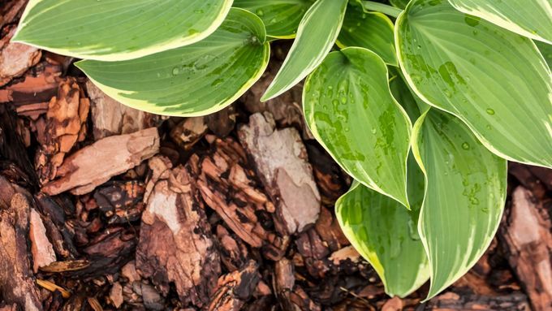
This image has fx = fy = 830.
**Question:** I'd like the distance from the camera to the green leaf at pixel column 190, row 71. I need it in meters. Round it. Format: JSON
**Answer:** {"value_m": 0.39}

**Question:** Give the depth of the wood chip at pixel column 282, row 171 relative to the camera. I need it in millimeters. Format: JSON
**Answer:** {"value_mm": 431}

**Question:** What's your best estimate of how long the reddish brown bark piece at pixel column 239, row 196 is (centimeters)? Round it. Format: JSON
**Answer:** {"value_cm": 7}

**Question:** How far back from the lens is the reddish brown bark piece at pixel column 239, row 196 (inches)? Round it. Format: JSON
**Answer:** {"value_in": 17}

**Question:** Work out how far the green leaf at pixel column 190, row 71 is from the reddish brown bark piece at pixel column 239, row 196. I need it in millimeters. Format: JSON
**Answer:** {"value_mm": 77}

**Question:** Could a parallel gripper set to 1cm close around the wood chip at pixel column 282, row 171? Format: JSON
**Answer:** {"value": false}

